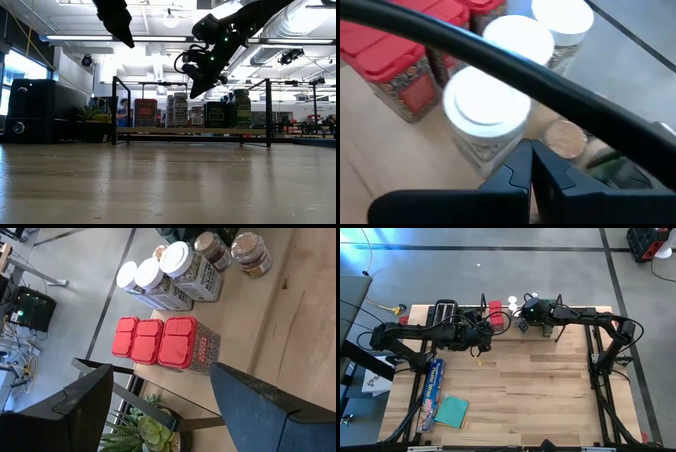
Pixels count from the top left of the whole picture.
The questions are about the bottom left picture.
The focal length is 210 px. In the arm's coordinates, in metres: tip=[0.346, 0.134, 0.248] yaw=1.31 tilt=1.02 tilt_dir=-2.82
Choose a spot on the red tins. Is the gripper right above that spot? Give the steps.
Red tins: at (177, 351)
Where the gripper would land: (277, 411)
Offset right in the image ≈ -0.066 m
Offset up in the image ≈ 0.065 m
Image right, in the arm's axes = (cos(yaw), sin(yaw)) = (cos(1.31), sin(1.31)) = (0.258, 0.966)
Image up, in the arm's axes = (-sin(yaw), cos(yaw)) = (-0.966, 0.258)
Move = offset right · image right + offset up · image up = -0.066 · (0.258, 0.966) + 0.065 · (-0.966, 0.258) = (-0.080, -0.047) m
Goal = tip + move = (0.346, 0.134) + (-0.080, -0.047) = (0.266, 0.087) m
Length of the move = √((-0.080)² + (-0.047)²) = 0.093 m
Lined up (within 0.02 m)? 0.093 ≥ 0.02, so no
